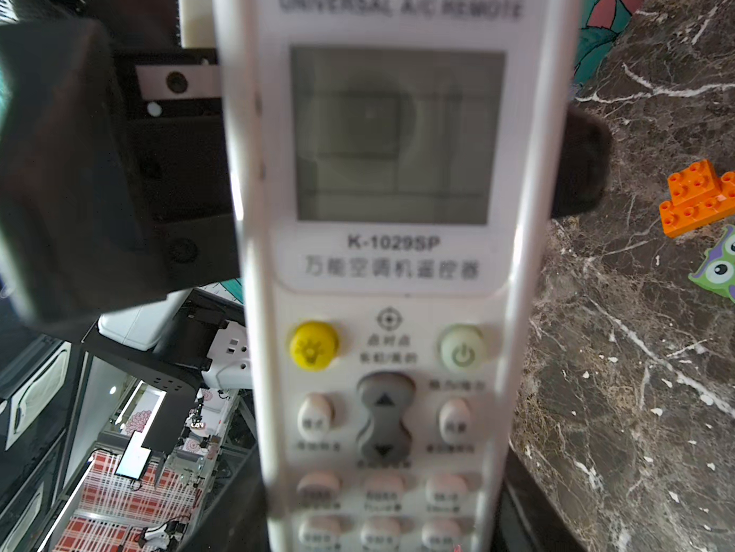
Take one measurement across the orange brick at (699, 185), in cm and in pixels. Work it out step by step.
Actual size ≈ 5.1 cm
Opposite edges: (691, 164), (713, 222)
Apparent size = √((713 − 691)² + (222 − 164)²) = 62 px
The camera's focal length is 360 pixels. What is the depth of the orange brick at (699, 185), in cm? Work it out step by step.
Depth = focal length × actual size ÷ apparent size = 360 × 5.1 ÷ 62 = 29.6 cm
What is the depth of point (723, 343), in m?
0.27
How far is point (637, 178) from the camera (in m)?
0.39
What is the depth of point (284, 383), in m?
0.06
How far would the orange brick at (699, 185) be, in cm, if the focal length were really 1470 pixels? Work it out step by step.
Depth = focal length × actual size ÷ apparent size = 1470 × 5.1 ÷ 62 = 120.9 cm
